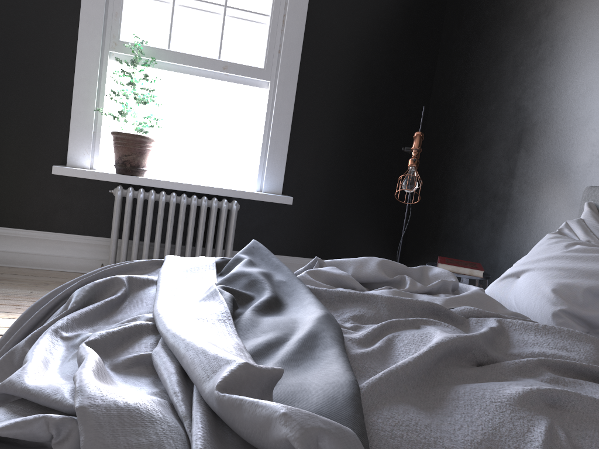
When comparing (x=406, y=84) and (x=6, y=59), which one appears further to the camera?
(x=406, y=84)

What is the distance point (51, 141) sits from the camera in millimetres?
4368

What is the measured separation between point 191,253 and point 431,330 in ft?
11.3

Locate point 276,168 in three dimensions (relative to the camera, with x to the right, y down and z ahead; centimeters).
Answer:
(-21, -61, 472)

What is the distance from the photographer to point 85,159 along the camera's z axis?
14.2 ft

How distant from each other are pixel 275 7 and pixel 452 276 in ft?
10.7

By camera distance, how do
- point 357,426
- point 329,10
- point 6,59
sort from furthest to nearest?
1. point 329,10
2. point 6,59
3. point 357,426

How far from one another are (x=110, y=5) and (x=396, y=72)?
2609mm

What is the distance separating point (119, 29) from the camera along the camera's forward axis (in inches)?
168

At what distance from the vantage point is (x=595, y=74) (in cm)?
314

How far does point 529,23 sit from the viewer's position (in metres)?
3.80

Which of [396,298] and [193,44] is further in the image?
[193,44]

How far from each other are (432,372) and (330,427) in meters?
0.62

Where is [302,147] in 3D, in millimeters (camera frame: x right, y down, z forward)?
(30, -829, 4895)

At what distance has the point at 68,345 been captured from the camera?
1355mm

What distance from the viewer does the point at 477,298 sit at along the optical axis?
202 cm

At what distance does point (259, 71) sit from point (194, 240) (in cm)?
163

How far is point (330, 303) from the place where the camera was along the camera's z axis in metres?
1.89

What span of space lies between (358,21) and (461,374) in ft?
13.7

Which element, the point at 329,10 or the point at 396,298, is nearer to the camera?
the point at 396,298

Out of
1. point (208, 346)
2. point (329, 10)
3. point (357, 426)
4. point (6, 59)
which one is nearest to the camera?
point (357, 426)

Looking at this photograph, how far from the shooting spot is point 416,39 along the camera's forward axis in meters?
5.01

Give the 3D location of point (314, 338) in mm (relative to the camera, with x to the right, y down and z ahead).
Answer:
(37, 260, 1296)
